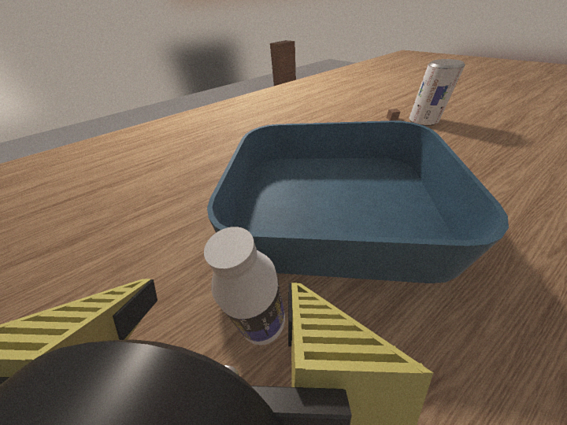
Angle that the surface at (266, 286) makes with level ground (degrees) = 67
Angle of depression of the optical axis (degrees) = 46
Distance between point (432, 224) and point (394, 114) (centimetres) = 36.1
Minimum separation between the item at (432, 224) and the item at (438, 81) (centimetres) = 17.6
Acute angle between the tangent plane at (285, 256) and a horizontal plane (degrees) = 90
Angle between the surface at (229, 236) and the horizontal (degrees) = 0
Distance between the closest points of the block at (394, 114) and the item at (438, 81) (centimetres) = 2.5
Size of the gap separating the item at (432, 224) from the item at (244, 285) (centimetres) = 3.0
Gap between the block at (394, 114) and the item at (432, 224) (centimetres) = 18.5
